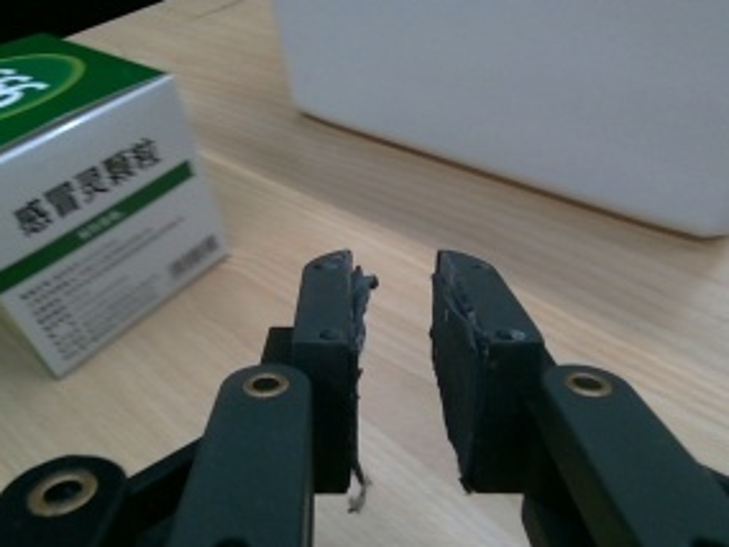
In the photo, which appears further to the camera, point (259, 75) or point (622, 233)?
point (259, 75)

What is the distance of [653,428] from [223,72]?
1.160ft

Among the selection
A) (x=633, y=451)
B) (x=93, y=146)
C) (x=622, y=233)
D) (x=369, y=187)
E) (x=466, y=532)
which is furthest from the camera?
(x=369, y=187)

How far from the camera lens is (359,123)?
10.55 inches

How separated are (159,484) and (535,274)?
157 mm

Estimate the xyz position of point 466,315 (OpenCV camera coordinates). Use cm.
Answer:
(1.5, 0.6, 8.4)

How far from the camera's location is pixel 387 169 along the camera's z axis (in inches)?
10.02

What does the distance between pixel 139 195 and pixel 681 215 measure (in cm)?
18.2

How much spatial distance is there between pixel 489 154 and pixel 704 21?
3.47 inches

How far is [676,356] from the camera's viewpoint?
0.165 m

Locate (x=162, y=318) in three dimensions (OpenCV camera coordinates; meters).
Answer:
(-0.072, 0.016, 0.195)

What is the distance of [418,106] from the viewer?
0.237 meters

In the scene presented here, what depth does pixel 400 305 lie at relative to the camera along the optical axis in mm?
190

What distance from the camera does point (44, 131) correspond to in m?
0.147

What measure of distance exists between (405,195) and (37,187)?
14.0 cm

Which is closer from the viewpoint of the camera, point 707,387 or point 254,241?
point 707,387

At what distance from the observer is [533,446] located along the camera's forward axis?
76 mm

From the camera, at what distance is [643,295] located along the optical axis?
18.4cm

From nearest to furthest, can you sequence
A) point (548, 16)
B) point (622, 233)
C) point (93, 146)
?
point (93, 146) → point (548, 16) → point (622, 233)

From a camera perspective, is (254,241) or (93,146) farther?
(254,241)

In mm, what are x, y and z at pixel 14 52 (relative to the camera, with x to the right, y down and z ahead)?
(-127, -80, 195)

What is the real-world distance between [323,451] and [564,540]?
0.033m

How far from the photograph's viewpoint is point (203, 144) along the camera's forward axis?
0.288 m
